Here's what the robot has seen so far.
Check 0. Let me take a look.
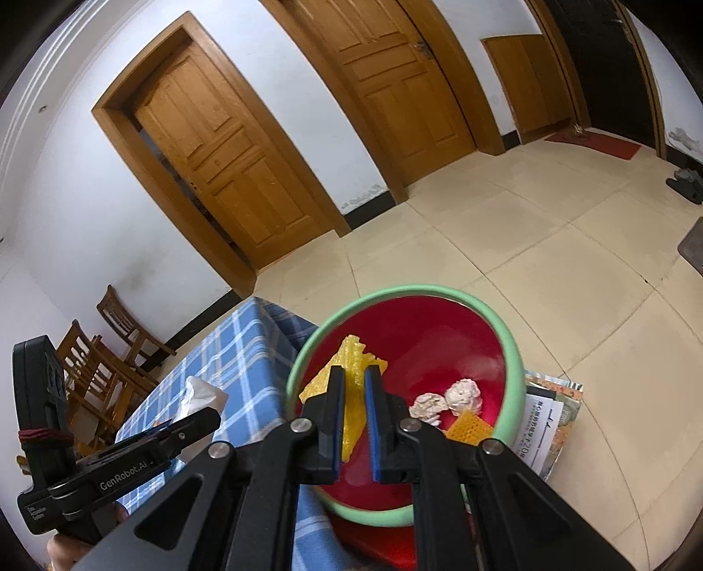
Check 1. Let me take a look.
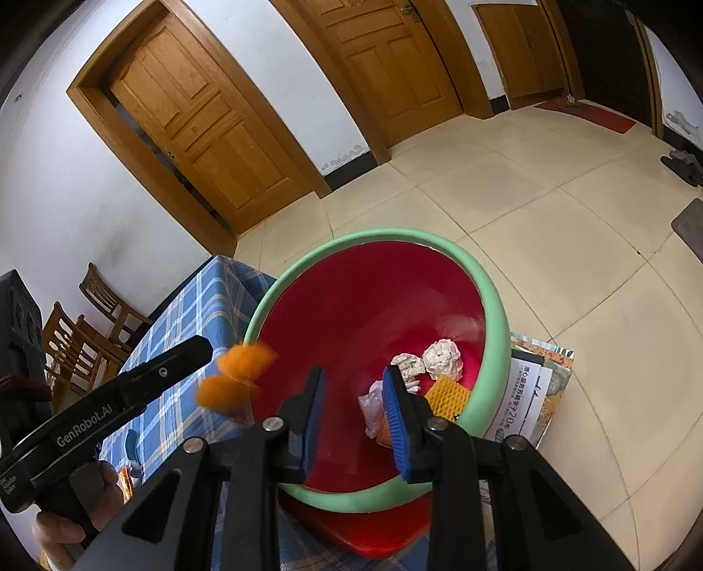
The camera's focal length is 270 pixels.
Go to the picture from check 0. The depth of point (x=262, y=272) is 213.6 cm.
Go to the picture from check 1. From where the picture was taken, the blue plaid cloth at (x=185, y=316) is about 33.8 cm away.
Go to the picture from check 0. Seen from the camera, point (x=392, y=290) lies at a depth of 30.6 cm.
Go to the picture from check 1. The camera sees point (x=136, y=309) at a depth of 191.1 cm.
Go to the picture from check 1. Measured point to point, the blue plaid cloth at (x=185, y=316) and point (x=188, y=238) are 171.3 cm apart.
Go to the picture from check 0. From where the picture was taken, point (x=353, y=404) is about 11.9 cm away.
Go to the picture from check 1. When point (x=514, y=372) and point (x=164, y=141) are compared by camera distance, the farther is point (x=164, y=141).
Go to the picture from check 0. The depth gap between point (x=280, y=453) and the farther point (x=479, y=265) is 93.6 cm.
